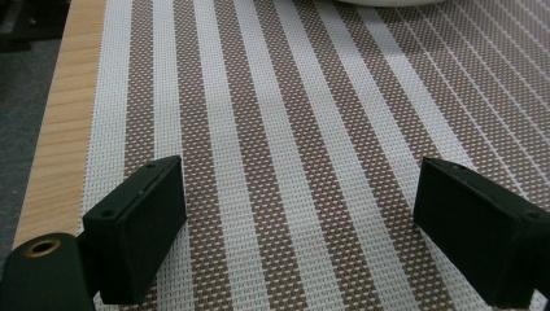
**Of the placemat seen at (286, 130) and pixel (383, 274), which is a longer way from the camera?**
placemat seen at (286, 130)

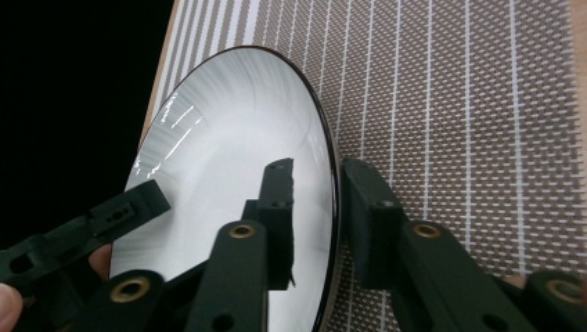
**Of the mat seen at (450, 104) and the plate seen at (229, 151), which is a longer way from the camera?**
plate

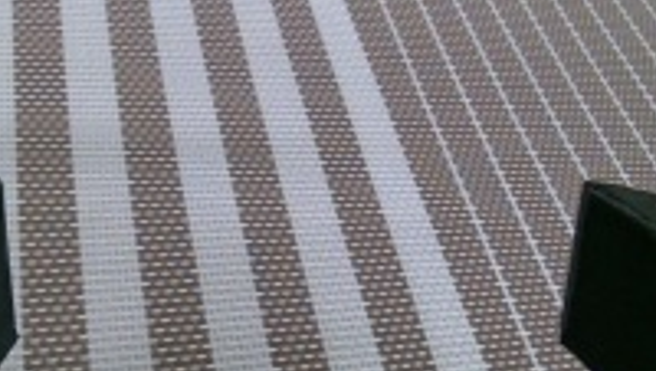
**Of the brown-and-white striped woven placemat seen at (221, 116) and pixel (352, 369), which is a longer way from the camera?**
brown-and-white striped woven placemat seen at (221, 116)

